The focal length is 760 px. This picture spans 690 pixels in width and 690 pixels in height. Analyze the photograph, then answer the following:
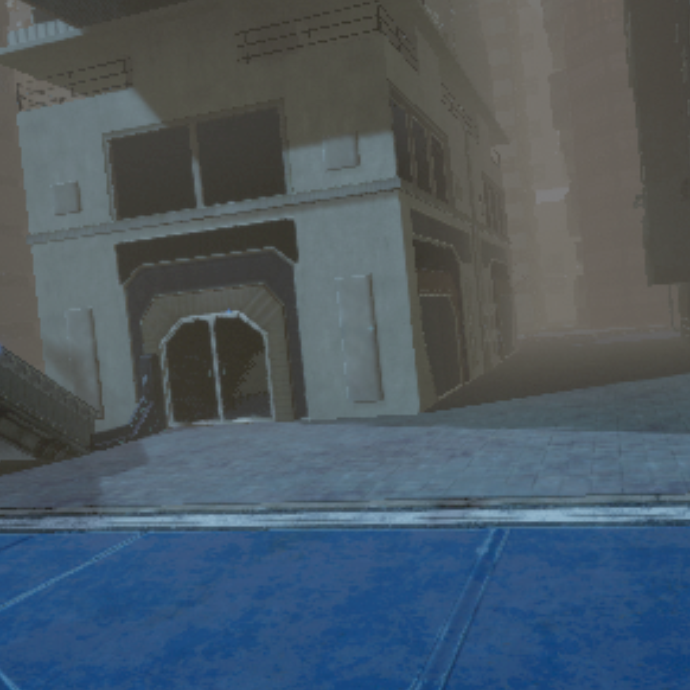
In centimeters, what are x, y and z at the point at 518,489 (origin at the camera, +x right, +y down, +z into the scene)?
(252, 209, 1094)

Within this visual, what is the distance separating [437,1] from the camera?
28.5 m

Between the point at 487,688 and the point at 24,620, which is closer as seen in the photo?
the point at 487,688

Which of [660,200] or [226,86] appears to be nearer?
[226,86]

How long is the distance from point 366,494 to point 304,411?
9.97 metres

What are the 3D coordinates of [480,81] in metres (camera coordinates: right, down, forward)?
(6.84, -13.25, 37.80)

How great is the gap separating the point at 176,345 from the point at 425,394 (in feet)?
24.9

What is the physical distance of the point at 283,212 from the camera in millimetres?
21289

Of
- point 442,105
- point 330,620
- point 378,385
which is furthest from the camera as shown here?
point 442,105

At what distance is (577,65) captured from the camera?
6085 centimetres

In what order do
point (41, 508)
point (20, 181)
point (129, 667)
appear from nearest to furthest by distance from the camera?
point (129, 667) < point (41, 508) < point (20, 181)

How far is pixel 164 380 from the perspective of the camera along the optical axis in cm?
2288

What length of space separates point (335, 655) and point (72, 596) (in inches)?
38.9

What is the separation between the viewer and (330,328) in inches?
828

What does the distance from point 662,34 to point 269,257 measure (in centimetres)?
1781

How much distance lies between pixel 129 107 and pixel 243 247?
5.55m

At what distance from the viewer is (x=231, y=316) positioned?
22087 millimetres

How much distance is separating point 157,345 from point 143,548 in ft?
68.2

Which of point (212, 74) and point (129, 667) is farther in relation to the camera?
point (212, 74)

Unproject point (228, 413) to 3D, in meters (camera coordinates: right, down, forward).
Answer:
(-3.37, 1.99, 22.37)

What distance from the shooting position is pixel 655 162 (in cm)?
2815

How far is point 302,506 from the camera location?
11.5 metres

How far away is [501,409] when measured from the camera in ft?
64.3
